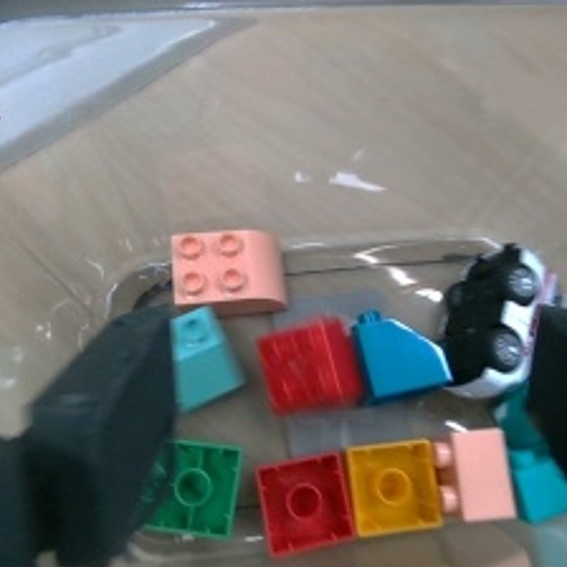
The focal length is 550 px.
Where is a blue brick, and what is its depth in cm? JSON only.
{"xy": [396, 358], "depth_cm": 21.0}
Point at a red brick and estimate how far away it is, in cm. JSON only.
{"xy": [310, 363], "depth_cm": 20.7}
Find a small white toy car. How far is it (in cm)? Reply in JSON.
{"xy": [494, 320], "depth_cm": 21.3}
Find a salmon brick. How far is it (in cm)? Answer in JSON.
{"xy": [229, 269], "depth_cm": 22.6}
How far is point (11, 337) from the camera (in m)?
0.236
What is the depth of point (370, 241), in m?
0.264
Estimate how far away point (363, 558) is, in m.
0.221
